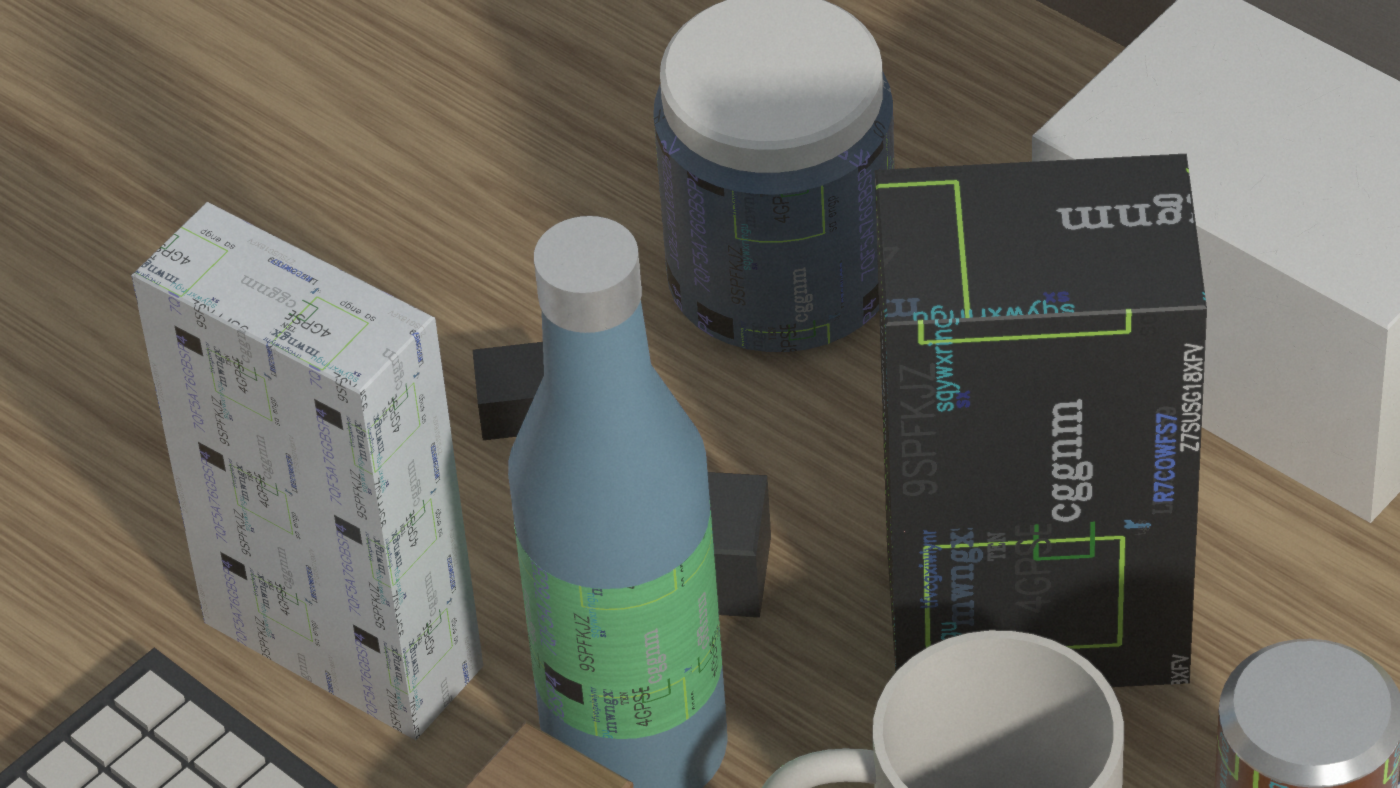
The depth of pixel x=1253, y=137 is 1.5 meters.
By my estimate, the bottle at x=615, y=528 is 1.4 meters from the camera.
Looking through the camera, the jar at x=772, y=171 is about 1.6 meters away.
By my estimate, the block at x=506, y=386 is 1.6 meters from the camera.
